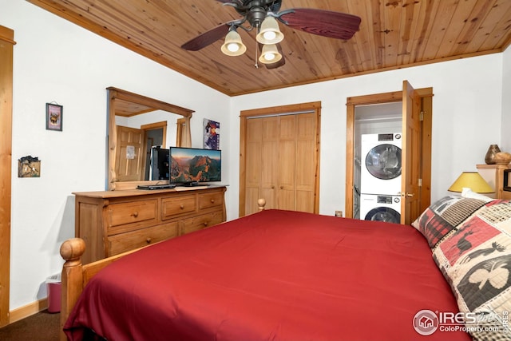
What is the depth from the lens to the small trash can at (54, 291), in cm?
189.9
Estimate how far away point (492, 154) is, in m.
2.424
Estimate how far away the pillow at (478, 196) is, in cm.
146.9
